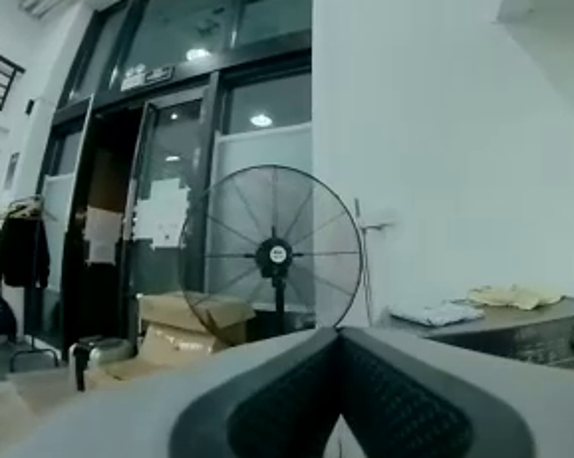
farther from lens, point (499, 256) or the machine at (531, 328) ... point (499, 256)
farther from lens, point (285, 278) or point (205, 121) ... point (205, 121)
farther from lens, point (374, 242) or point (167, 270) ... point (167, 270)
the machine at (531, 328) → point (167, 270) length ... 220 cm
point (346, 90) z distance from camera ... 154 cm
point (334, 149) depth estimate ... 153 cm
